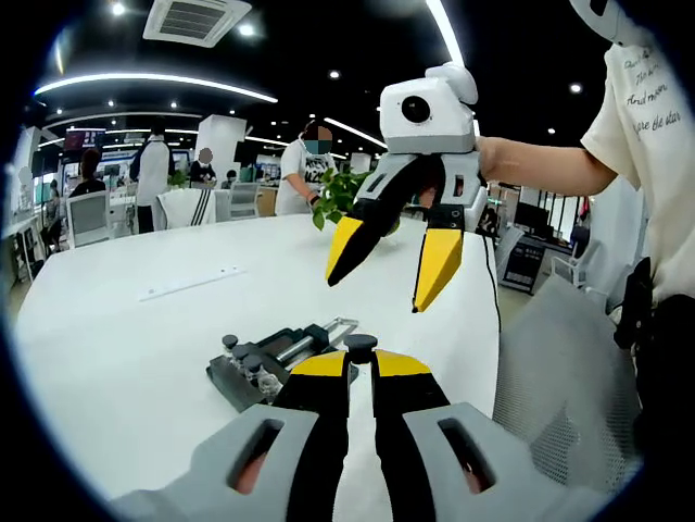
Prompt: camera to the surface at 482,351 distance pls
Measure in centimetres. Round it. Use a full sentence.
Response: The surface at 482,351 appears at a camera distance of 33 cm.

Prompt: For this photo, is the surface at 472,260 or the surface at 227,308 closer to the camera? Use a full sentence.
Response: When the surface at 472,260 and the surface at 227,308 are compared by distance to the camera, the closer is the surface at 227,308.

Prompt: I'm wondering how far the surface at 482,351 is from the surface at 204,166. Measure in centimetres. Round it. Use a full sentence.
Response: The straight-line distance between the surface at 204,166 and the surface at 482,351 is 358 cm.

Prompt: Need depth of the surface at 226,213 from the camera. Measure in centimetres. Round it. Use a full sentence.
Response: The range from the camera to the surface at 226,213 is 125 cm.

